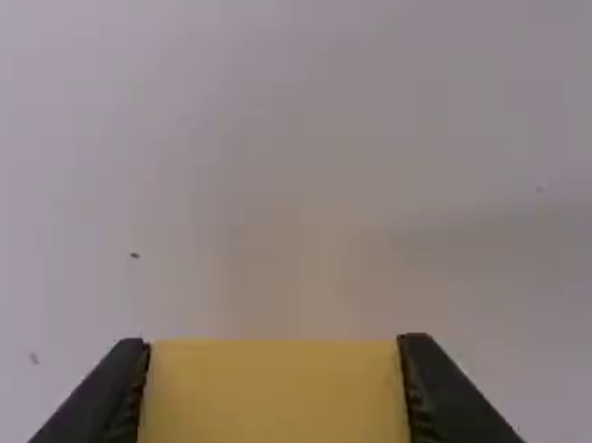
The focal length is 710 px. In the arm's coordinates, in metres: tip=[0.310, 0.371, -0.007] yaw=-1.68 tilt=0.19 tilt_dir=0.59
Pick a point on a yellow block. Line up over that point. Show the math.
Yellow block: at (274, 414)
Where the gripper would land: (280, 376)
Error right in the image ≈ 0.001 m
Error up in the image ≈ 0.005 m (measured parallel to the ground, though from here the point appears below the landing spot)
Image right, in the arm's axes = (cos(yaw), sin(yaw)) = (cos(-1.68), sin(-1.68)) = (-0.109, -0.994)
Image up, in the arm's axes = (-sin(yaw), cos(yaw)) = (0.994, -0.109)
Move = error right * image right + error up * image up = 0.001 * (-0.109, -0.994) + 0.005 * (0.994, -0.109) = (0.005, -0.002) m
Target = tip + move = (0.310, 0.371) + (0.005, -0.002) = (0.315, 0.369) m
Length of the move = sqrt(0.005^2 + (-0.002)^2) = 0.005 m
Lined up before the move (within 0.02 m)? 0.005 < 0.02, so yes
